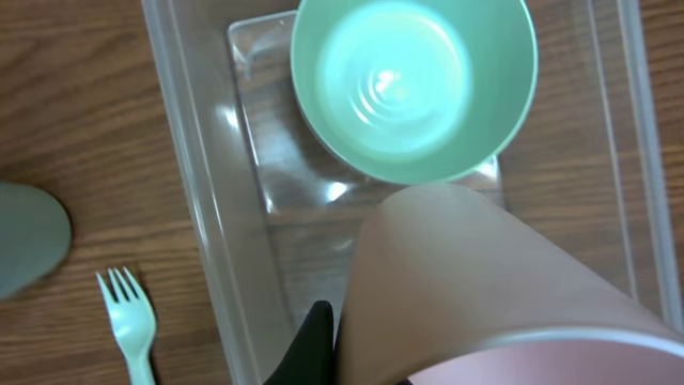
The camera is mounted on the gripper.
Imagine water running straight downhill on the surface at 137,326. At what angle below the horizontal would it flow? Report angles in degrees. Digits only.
5
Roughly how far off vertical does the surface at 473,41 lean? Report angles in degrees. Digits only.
17
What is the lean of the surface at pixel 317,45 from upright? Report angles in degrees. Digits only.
28
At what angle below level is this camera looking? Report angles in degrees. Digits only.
84
